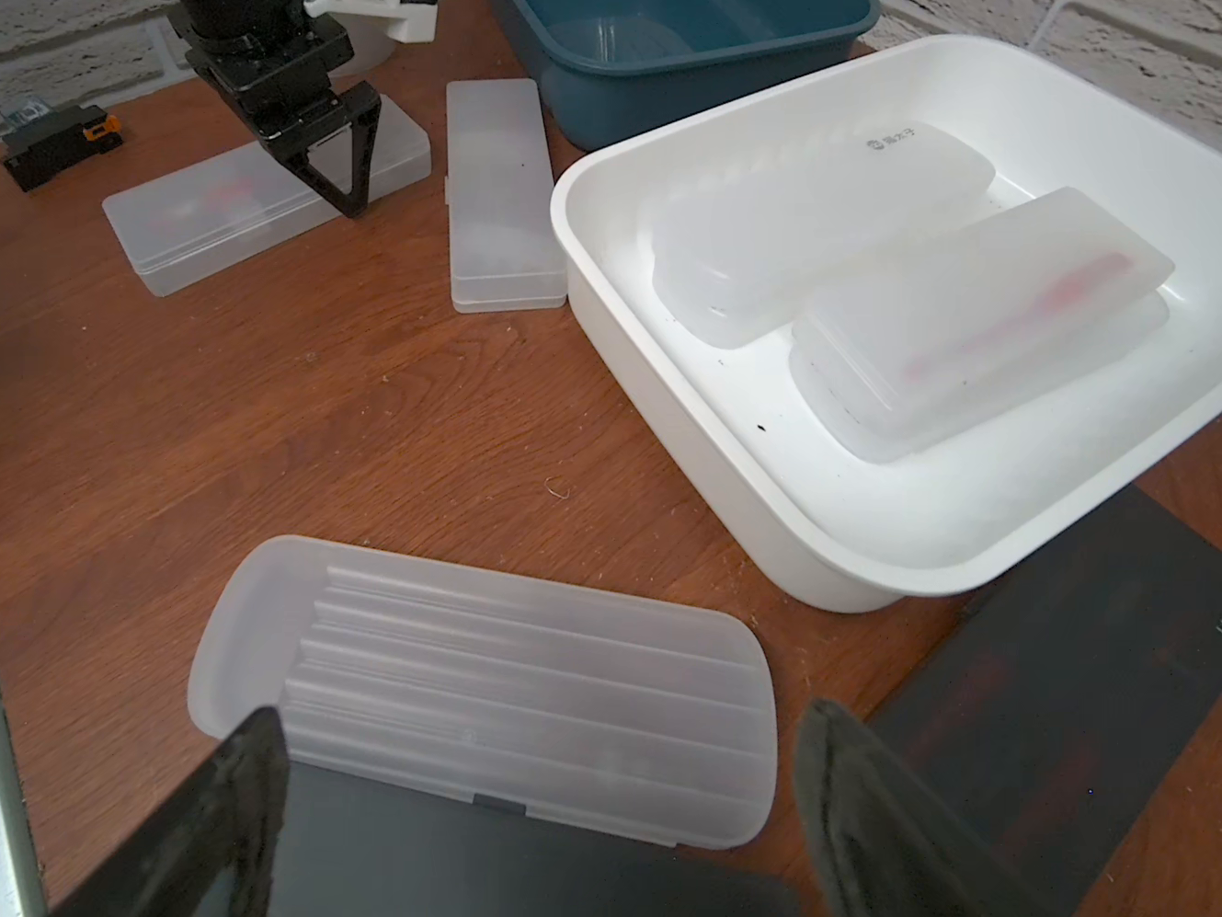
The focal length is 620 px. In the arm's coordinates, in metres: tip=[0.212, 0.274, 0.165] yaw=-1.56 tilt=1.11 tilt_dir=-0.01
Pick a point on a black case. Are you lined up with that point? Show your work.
Black case: pixel (507, 859)
Where the gripper would land if lowered vertically: (533, 819)
Error right in the picture ≈ -0.008 m
Error up in the picture ≈ -0.010 m
Picture right, in the arm's axes = (cos(yaw), sin(yaw)) = (cos(-1.56), sin(-1.56)) = (0.011, -1.000)
Picture up, in the arm's axes = (-sin(yaw), cos(yaw)) = (1.000, 0.011)
Move = error right * picture right + error up * picture up = -0.008 * (0.011, -1.000) + (-0.010) * (1.000, 0.011) = (-0.010, 0.008) m
Goal = tip + move = (0.212, 0.274) + (-0.010, 0.008) = (0.202, 0.282) m
Distance to move = sqrt((-0.010)^2 + 0.008^2) = 0.013 m
Lined up (within 0.02 m)? 0.013 < 0.02, so yes
